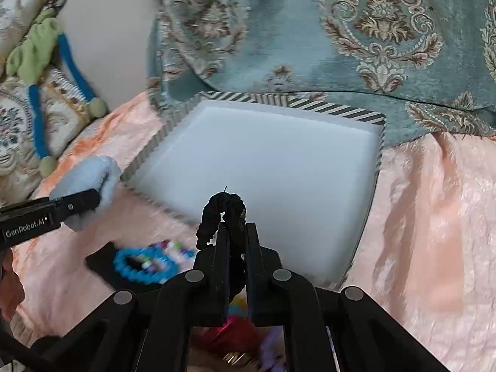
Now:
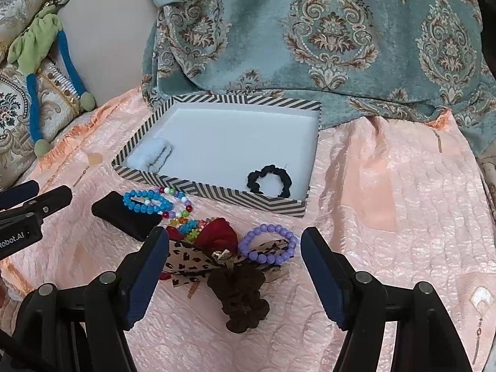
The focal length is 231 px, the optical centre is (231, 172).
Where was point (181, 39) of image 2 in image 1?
[189, 32]
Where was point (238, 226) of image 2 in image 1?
hidden
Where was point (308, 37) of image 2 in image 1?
[354, 21]
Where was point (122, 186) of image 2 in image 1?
[124, 230]
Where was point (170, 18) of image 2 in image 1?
[171, 7]
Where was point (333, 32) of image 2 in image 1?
[385, 15]
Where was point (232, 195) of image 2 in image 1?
hidden
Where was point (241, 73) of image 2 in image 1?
[268, 71]
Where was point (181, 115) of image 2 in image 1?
[195, 129]
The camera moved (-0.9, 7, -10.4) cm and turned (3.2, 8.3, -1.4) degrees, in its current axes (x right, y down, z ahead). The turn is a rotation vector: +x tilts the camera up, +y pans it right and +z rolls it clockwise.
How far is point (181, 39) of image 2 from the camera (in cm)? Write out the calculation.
Match in image 1: (189, 32)
Lens distortion: too large to triangulate
Estimated depth ≈ 46.5 cm
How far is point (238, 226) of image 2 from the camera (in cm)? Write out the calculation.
Match in image 1: hidden, so can't triangulate
Estimated depth ≈ 28.6 cm
